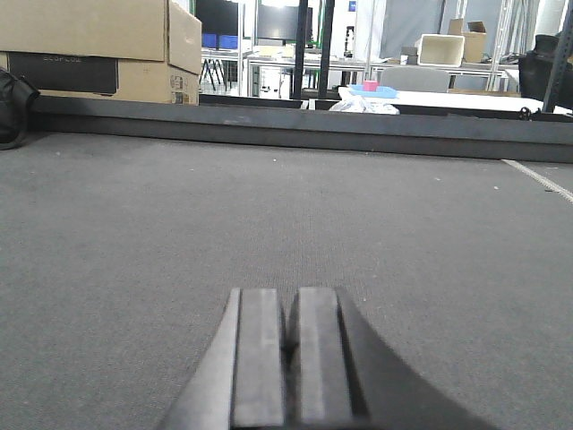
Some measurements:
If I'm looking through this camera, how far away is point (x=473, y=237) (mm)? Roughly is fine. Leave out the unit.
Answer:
557
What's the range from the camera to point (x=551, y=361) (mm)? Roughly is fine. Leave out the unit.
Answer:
346
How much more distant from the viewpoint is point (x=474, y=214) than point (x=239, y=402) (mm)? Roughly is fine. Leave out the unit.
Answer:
552
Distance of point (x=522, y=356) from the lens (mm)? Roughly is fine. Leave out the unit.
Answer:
349
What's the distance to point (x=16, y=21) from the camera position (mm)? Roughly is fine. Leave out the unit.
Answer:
913
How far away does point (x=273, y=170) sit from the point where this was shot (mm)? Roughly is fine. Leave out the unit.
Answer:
783
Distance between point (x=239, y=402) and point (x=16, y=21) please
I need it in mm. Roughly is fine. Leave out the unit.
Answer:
1075
